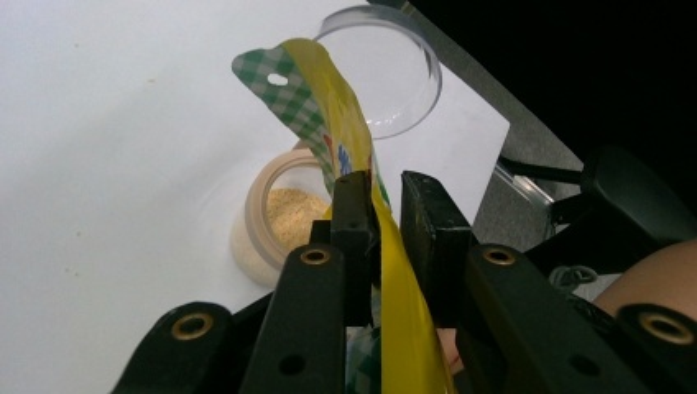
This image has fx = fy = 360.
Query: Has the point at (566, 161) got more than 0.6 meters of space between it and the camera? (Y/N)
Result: Y
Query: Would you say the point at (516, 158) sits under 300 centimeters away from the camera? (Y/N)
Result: Y
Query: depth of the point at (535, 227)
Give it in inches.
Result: 56.2 inches
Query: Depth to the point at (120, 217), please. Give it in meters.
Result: 0.252 meters
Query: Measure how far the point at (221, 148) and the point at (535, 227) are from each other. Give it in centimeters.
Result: 142.7 centimeters
